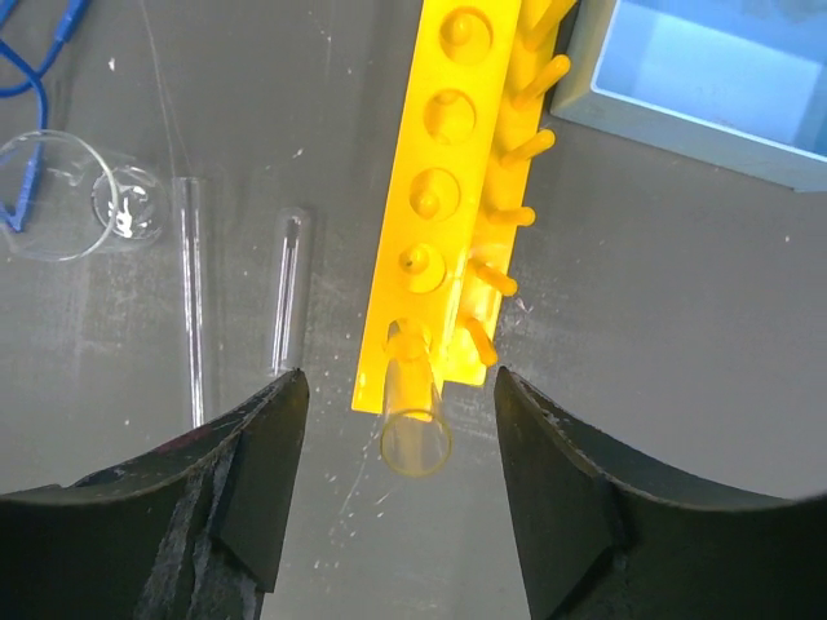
For the fingers to line up with the blue divided tray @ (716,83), the hand should shift 18 centimeters to the right.
The forward distance from the fingertips along the approach axis to the blue divided tray is 21 centimeters.
